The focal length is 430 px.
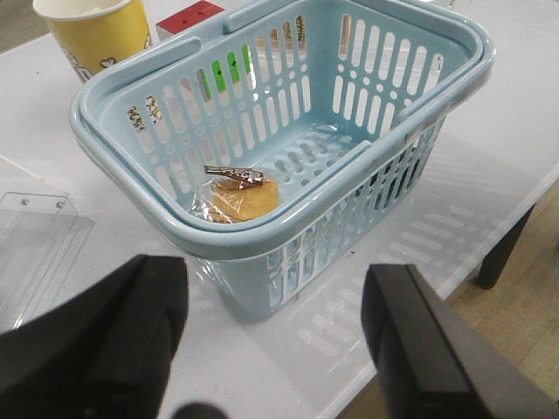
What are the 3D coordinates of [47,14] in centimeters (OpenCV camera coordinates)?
(-25.0, -18.9, 46.5)

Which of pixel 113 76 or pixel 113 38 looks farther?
pixel 113 38

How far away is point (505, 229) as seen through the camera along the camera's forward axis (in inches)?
17.95

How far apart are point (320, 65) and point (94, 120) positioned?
283 millimetres

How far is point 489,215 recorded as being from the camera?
46.9 centimetres

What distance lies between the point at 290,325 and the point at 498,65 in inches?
19.36

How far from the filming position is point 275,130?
0.53 m

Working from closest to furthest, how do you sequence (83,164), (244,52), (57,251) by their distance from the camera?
1. (244,52)
2. (57,251)
3. (83,164)

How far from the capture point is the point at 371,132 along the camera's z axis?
529 millimetres

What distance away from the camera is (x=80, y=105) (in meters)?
0.33

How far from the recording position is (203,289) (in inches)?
17.07

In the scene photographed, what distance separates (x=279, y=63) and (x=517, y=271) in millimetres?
1086

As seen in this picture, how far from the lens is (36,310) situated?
432mm

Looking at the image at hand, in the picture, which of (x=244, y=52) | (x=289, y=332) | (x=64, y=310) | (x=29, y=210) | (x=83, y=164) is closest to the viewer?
(x=64, y=310)

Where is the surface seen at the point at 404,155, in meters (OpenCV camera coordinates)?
(0.112, -0.031, 0.387)

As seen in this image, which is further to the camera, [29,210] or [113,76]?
[29,210]

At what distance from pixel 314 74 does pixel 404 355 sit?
47.0 centimetres

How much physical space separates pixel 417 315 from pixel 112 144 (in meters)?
0.26

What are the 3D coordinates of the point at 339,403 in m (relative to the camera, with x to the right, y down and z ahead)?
(0.050, 0.179, 0.362)

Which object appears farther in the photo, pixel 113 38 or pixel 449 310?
pixel 113 38

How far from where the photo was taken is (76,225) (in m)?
0.50

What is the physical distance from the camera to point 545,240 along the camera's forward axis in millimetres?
1294

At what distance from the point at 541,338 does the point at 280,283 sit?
1.05 m
